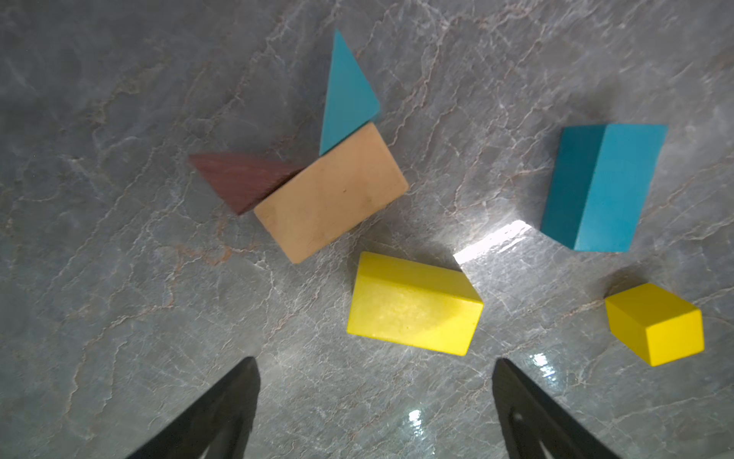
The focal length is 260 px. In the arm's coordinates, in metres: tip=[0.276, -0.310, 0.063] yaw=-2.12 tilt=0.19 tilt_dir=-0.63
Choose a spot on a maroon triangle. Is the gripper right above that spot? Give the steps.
Maroon triangle: pixel (242, 181)
Spot straight below the gripper: (372, 333)
Offset right in the image ≈ -0.049 m
Offset up in the image ≈ 0.064 m
Image right, in the arm's axes = (cos(yaw), sin(yaw)) = (cos(-2.12), sin(-2.12)) = (-0.522, -0.853)
Image up, in the arm's axes = (-sin(yaw), cos(yaw)) = (0.853, -0.522)
Move = offset right × image right + offset up × image up = -0.049 × (-0.522, -0.853) + 0.064 × (0.853, -0.522) = (0.080, 0.008) m
Goal = tip + move = (0.276, -0.310) + (0.080, 0.008) = (0.356, -0.302) m
Length of the move = √(0.080² + 0.008²) = 0.080 m
Lined up (within 0.02 m)? 0.080 ≥ 0.02, so no
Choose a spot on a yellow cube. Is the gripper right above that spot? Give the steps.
Yellow cube: pixel (655, 323)
Spot straight below the gripper: (372, 333)
Offset right in the image ≈ 0.137 m
Offset up in the image ≈ -0.002 m
Image right, in the arm's axes = (cos(yaw), sin(yaw)) = (cos(-2.12), sin(-2.12)) = (-0.522, -0.853)
Image up, in the arm's axes = (-sin(yaw), cos(yaw)) = (0.853, -0.522)
Move = offset right × image right + offset up × image up = 0.137 × (-0.522, -0.853) + (-0.002) × (0.853, -0.522) = (-0.073, -0.116) m
Goal = tip + move = (0.276, -0.310) + (-0.073, -0.116) = (0.203, -0.426) m
Length of the move = √((-0.073)² + (-0.116)²) = 0.137 m
Lined up (within 0.02 m)? 0.137 ≥ 0.02, so no
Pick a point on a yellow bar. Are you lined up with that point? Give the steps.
Yellow bar: pixel (413, 305)
Spot straight below the gripper: (372, 333)
Offset right in the image ≈ 0.018 m
Offset up in the image ≈ 0.013 m
Image right, in the arm's axes = (cos(yaw), sin(yaw)) = (cos(-2.12), sin(-2.12)) = (-0.522, -0.853)
Image up, in the arm's axes = (-sin(yaw), cos(yaw)) = (0.853, -0.522)
Move = offset right × image right + offset up × image up = 0.018 × (-0.522, -0.853) + 0.013 × (0.853, -0.522) = (0.002, -0.022) m
Goal = tip + move = (0.276, -0.310) + (0.002, -0.022) = (0.278, -0.332) m
Length of the move = √(0.002² + (-0.022)²) = 0.022 m
Lined up (within 0.02 m)? 0.022 ≥ 0.02, so no
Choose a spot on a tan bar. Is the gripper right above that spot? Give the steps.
Tan bar: pixel (331, 192)
Spot straight below the gripper: (372, 333)
Offset right in the image ≈ -0.016 m
Offset up in the image ≈ 0.059 m
Image right, in the arm's axes = (cos(yaw), sin(yaw)) = (cos(-2.12), sin(-2.12)) = (-0.522, -0.853)
Image up, in the arm's axes = (-sin(yaw), cos(yaw)) = (0.853, -0.522)
Move = offset right × image right + offset up × image up = -0.016 × (-0.522, -0.853) + 0.059 × (0.853, -0.522) = (0.059, -0.017) m
Goal = tip + move = (0.276, -0.310) + (0.059, -0.017) = (0.335, -0.327) m
Length of the move = √(0.059² + (-0.017)²) = 0.061 m
Lined up (within 0.02 m)? 0.061 ≥ 0.02, so no
